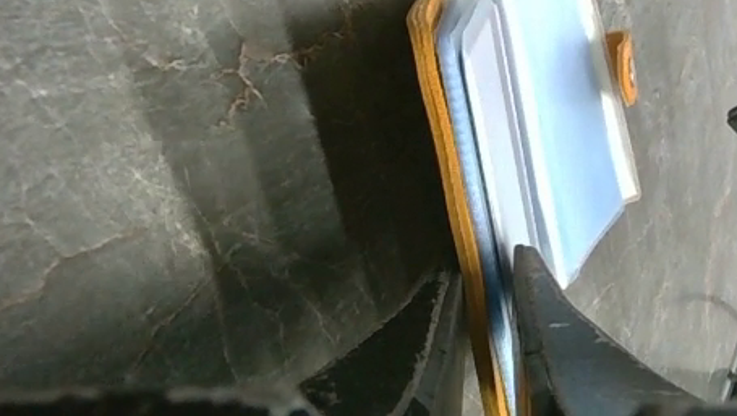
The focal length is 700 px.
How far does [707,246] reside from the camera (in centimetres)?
41.0

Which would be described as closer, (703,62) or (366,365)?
(366,365)

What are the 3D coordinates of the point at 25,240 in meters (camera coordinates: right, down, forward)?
(-0.044, 0.004, 0.102)

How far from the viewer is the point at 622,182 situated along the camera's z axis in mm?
246

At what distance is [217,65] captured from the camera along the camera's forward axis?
0.411 ft

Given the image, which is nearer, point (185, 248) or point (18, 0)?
point (18, 0)

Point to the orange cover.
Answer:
(446, 133)

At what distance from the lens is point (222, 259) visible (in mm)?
127

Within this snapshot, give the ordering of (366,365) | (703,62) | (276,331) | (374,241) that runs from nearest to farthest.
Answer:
1. (366,365)
2. (276,331)
3. (374,241)
4. (703,62)

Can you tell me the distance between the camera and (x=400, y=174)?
0.542 feet

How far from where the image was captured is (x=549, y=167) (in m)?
0.192

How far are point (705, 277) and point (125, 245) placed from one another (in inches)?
14.93

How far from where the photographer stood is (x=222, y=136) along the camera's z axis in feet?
0.415

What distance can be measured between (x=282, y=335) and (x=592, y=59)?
148mm

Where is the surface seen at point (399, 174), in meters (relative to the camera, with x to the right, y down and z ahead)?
(0.008, -0.008, 0.165)

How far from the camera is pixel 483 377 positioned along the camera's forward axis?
5.63 inches

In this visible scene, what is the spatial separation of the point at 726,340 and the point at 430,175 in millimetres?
376
